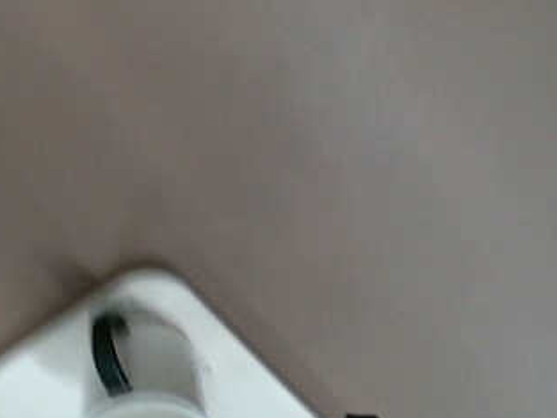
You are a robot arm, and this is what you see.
deeper of the point at (72, 25) and the tray at (27, 401):
The tray at (27, 401).
the point at (137, 111) z distance from camera:
0.429 m.
the point at (29, 209) depth:
0.448 m.
